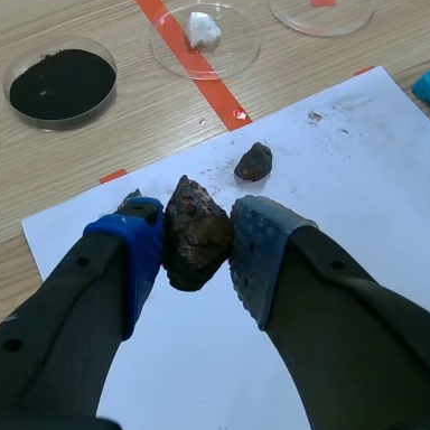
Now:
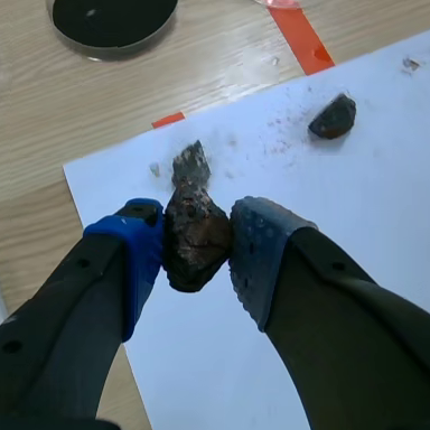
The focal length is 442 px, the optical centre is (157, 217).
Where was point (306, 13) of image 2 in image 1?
[225, 83]
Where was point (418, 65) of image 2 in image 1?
[321, 117]
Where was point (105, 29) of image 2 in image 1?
[56, 106]
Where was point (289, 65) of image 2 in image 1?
[214, 124]
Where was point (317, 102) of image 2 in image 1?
[239, 152]
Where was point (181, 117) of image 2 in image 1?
[124, 172]
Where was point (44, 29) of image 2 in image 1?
[2, 109]
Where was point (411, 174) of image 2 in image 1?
[325, 204]
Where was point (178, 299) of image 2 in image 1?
hidden
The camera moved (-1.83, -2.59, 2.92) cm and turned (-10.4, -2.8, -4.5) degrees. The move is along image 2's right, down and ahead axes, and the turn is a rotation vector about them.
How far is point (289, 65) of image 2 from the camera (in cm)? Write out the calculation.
Match in image 1: (214, 124)
Lens distortion: small
Without the rotation = (214, 124) rotated by (10.4, 2.8, 4.5) degrees = (251, 41)
Shift in x = 251 - 289 = -38 px
Pixels from centre = 251 - 157 = 94 px
Depth = (focal length * move right - pixels from centre * move ahead) / shift = (442 * (-1.83) - 94 * 2.92) / (-38) = (-808.86 - 274.48) / (-38) = -1083.34 / (-38) = 28.5 cm
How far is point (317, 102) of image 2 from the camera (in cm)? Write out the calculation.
Match in image 1: (239, 152)
Lens distortion: small
Without the rotation = (239, 152) rotated by (10.4, 2.8, 4.5) degrees = (274, 74)
Shift in x = 274 - 317 = -43 px
Pixels from centre = 274 - 157 = 117 px
Depth = (focal length * move right - pixels from centre * move ahead) / shift = (442 * (-1.83) - 117 * 2.92) / (-43) = (-808.86 - 341.64) / (-43) = -1150.5 / (-43) = 26.8 cm
